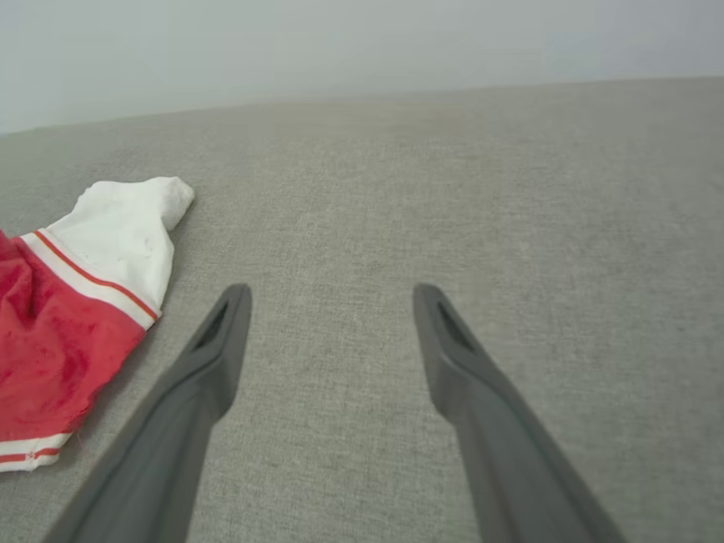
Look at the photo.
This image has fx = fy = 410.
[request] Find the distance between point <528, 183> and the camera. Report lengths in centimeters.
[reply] ~27.4 cm
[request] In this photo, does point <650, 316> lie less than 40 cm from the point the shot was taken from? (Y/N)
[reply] Y
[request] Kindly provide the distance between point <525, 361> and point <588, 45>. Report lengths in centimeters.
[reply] ~47.6 cm
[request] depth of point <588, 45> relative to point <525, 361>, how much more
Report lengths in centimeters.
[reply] ~30.2 cm
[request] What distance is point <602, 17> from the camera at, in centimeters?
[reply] ~47.4 cm
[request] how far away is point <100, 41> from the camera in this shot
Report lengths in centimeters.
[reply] ~58.1 cm
